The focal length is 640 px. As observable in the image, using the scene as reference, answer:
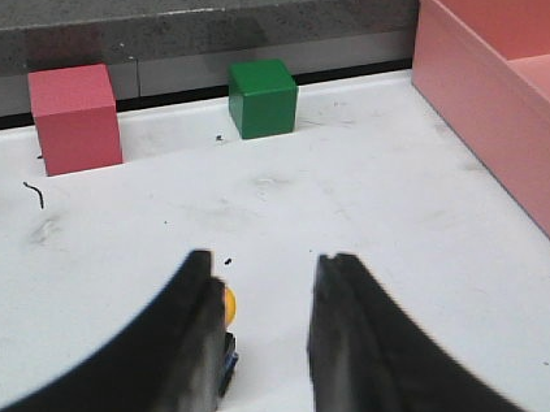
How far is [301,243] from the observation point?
46.9 centimetres

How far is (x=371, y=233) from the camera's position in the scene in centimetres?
47.9

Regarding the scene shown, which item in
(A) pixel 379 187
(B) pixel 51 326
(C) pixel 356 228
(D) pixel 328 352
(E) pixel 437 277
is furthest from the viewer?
(A) pixel 379 187

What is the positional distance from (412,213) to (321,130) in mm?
119

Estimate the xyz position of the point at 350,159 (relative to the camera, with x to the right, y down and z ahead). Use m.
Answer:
(0.064, -0.040, 0.540)

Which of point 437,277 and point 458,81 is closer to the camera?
point 437,277

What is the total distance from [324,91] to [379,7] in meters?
0.093

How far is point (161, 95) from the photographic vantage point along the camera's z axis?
0.575 meters

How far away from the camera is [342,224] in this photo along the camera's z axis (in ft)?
1.594

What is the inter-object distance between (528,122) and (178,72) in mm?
293

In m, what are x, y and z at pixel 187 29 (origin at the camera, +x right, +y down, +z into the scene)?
(-0.074, -0.149, 0.528)

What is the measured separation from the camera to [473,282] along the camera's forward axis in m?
0.451

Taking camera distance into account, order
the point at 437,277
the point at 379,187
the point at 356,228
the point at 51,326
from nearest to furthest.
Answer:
the point at 51,326 → the point at 437,277 → the point at 356,228 → the point at 379,187

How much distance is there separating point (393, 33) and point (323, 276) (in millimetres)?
533

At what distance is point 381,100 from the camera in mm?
601

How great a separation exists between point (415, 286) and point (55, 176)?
28.7cm

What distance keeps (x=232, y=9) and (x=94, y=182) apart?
18.3cm

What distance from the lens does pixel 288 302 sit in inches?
17.01

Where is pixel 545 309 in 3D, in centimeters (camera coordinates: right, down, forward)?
(18.2, 6.9, 43.8)

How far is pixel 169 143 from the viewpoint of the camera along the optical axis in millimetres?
540

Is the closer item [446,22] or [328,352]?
[328,352]

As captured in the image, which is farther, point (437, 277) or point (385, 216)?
point (385, 216)

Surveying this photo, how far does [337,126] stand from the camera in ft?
1.872
